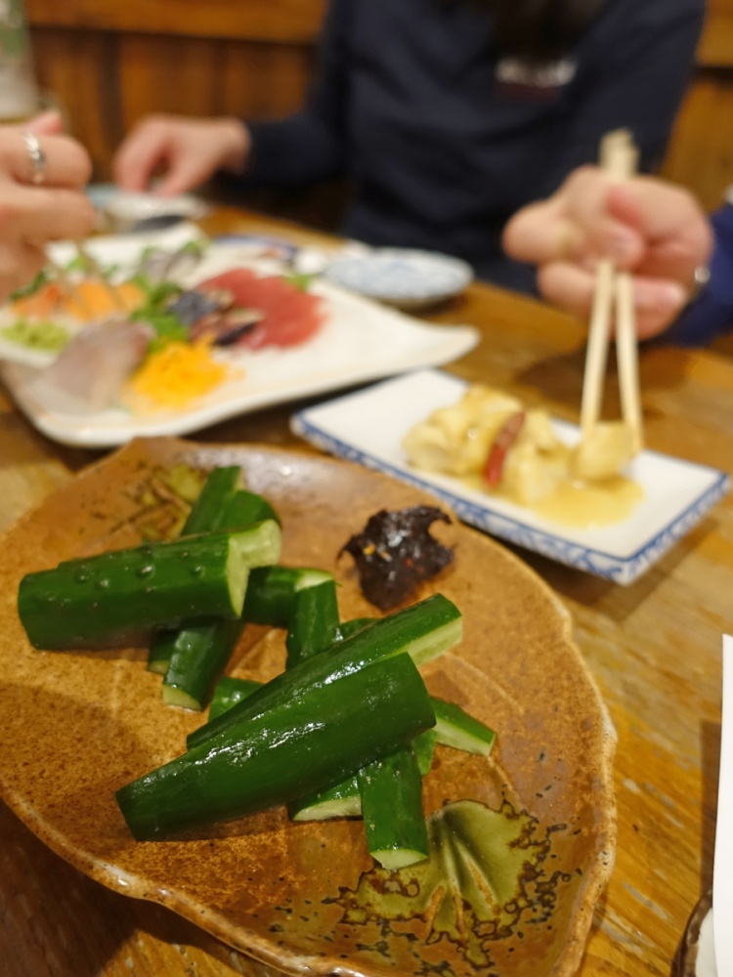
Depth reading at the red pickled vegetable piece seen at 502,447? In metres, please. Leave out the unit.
0.386
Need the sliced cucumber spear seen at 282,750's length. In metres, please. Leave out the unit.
0.085
